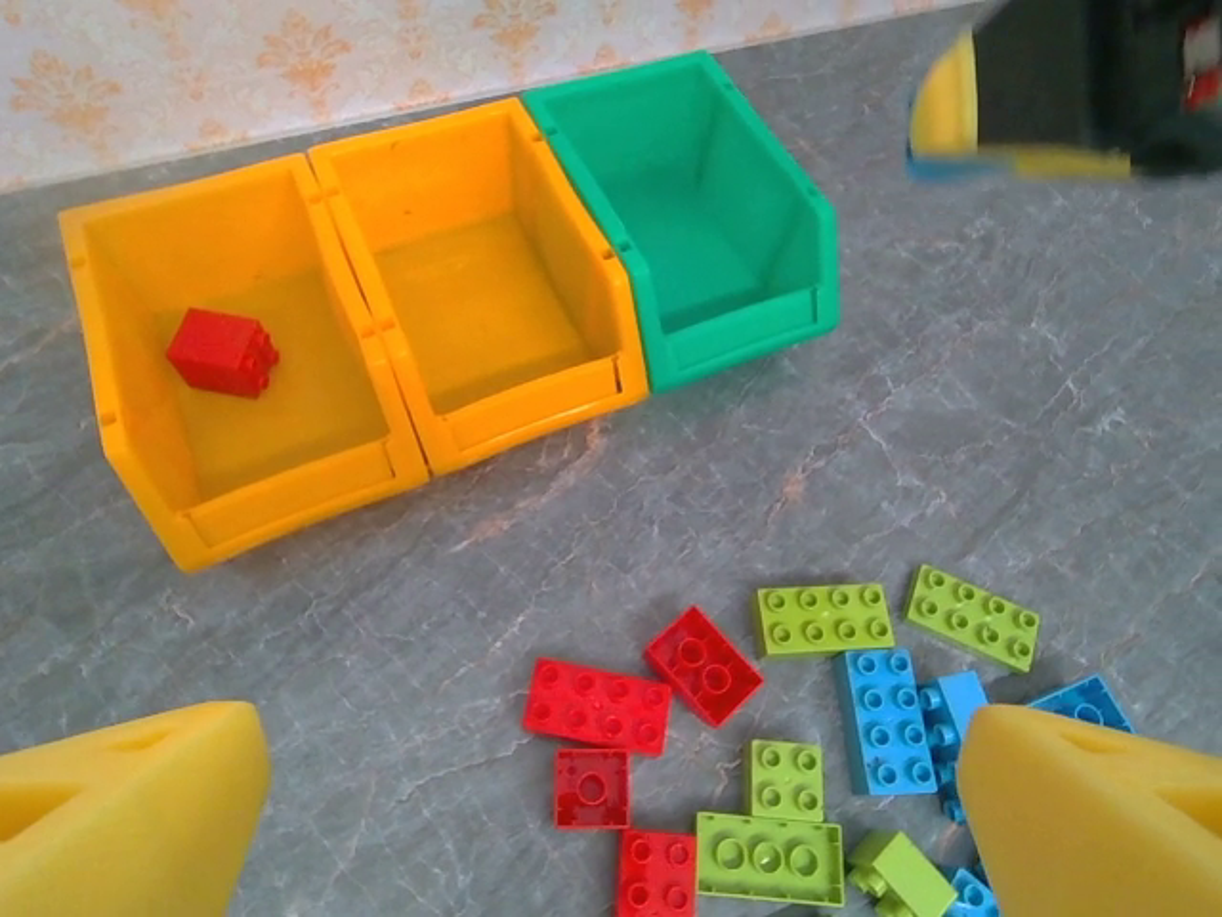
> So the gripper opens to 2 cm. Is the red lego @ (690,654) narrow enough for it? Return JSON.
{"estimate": false}
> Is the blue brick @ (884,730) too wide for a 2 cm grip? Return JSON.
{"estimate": true}
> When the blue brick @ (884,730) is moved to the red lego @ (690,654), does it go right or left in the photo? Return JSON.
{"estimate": "left"}
